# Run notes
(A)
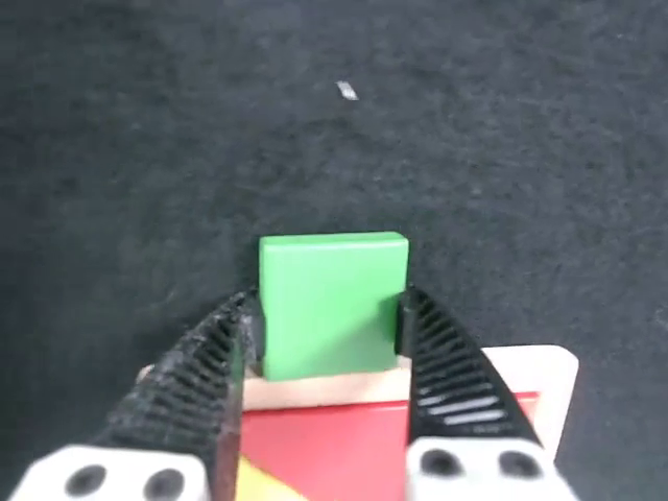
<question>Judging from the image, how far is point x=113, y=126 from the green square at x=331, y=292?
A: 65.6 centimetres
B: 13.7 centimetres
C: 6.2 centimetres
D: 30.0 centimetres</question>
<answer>C</answer>
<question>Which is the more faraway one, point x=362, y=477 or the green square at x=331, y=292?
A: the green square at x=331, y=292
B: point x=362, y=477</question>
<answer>B</answer>
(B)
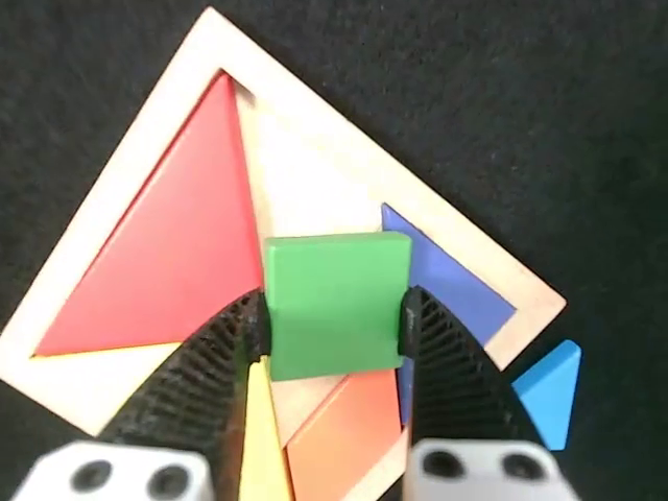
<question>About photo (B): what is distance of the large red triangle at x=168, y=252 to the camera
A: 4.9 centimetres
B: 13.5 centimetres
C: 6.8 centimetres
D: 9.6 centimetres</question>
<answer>B</answer>
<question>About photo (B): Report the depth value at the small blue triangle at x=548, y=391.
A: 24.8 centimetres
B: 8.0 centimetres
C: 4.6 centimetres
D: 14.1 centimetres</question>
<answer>D</answer>
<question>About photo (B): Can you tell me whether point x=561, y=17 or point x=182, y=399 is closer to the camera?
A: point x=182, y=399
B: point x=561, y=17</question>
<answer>A</answer>
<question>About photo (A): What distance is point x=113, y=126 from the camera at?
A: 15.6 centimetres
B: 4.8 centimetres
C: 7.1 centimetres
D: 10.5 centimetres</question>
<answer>D</answer>
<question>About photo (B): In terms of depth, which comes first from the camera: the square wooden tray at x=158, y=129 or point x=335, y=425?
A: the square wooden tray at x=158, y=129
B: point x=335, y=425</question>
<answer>A</answer>
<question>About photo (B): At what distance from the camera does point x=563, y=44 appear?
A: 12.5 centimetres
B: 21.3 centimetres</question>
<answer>A</answer>
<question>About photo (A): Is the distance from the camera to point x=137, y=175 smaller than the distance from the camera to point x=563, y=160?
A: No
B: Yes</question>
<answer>B</answer>
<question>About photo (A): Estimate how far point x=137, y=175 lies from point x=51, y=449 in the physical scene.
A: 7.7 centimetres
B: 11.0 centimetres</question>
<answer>A</answer>
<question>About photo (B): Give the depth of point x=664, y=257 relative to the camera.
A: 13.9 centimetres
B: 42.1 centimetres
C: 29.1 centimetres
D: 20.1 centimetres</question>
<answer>A</answer>
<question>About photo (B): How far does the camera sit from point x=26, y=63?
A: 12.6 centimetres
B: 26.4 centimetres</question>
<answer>A</answer>
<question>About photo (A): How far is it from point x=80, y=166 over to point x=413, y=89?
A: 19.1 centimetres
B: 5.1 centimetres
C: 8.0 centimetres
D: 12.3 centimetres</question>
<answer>C</answer>
